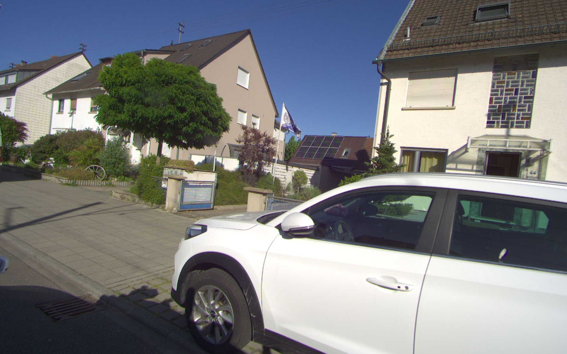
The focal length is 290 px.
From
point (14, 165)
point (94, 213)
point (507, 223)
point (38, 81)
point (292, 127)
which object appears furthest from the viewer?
point (38, 81)

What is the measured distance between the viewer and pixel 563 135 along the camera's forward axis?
861 centimetres

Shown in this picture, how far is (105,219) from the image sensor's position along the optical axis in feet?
22.4

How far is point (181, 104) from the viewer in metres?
8.75

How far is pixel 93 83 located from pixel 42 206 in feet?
65.7

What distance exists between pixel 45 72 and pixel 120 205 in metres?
34.5

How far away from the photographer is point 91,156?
14419 millimetres

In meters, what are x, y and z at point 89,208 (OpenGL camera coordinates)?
(-5.16, -0.81, -7.82)

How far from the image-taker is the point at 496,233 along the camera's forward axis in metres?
1.65

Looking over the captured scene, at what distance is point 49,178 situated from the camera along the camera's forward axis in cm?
1255

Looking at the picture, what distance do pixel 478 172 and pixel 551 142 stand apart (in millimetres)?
2013

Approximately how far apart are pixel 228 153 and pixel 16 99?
88.8ft

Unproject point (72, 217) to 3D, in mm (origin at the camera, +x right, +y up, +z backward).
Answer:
(-4818, -899, -6687)

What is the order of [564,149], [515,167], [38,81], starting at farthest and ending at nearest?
[38,81] > [515,167] > [564,149]

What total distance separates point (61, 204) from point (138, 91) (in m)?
3.73

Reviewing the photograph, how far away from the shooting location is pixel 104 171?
13629 mm

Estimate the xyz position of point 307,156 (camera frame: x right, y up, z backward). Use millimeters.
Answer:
(2453, 2023, -29581)

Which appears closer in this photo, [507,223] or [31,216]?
[507,223]

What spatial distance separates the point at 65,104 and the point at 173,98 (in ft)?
74.6

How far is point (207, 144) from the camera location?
1125cm

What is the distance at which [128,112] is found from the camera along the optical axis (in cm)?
866

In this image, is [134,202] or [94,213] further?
[134,202]

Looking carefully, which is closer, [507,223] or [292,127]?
[507,223]
